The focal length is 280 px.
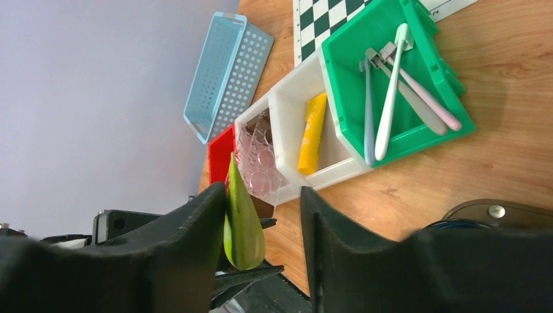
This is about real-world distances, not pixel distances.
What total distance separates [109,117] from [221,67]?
0.324 metres

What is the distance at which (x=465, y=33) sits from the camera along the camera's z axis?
1.048 feet

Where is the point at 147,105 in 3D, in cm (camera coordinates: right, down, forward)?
(-34.6, -13.6, 76.6)

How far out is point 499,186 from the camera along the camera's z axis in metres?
0.276

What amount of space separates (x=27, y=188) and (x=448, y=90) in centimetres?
85.3

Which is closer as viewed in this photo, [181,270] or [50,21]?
[181,270]

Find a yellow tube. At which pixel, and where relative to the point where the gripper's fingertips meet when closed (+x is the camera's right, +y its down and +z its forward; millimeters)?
[313, 134], offset (69, -51, 290)

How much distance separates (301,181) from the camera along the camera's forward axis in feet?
1.416

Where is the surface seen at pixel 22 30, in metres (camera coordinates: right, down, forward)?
(-0.539, -0.268, 0.597)

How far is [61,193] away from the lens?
692 mm

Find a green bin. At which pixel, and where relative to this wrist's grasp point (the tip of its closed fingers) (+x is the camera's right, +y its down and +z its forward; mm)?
(417,139), offset (164, -34, 156)

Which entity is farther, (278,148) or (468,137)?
(278,148)

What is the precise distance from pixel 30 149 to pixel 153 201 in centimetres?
31.7

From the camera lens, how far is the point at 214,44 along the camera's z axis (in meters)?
0.751

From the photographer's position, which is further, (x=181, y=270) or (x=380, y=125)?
(x=380, y=125)

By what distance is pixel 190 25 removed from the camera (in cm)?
78.7

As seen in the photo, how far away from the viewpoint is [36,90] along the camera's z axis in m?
0.627

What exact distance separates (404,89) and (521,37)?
0.114 meters

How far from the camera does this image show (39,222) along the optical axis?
2.222 feet
